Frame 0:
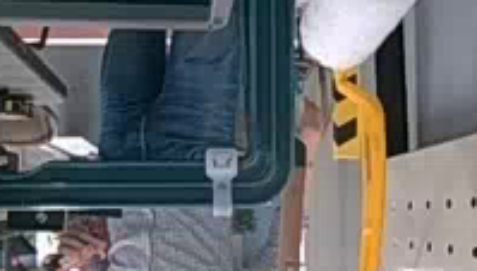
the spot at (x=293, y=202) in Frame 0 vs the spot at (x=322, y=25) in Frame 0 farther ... spot at (x=293, y=202) in Frame 0
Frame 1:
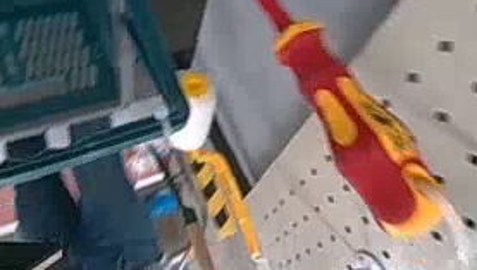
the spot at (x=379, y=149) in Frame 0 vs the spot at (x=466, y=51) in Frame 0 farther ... spot at (x=466, y=51) in Frame 0
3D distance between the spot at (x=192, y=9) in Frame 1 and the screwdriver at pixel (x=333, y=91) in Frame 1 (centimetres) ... 42.5
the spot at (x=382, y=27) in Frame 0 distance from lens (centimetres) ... 23.3
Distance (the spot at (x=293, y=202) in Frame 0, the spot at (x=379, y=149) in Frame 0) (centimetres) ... 18.2
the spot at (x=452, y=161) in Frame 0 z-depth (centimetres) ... 33.2
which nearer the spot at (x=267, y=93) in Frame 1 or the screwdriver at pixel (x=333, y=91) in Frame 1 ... screwdriver at pixel (x=333, y=91) in Frame 1
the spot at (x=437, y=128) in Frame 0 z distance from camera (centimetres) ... 42.1
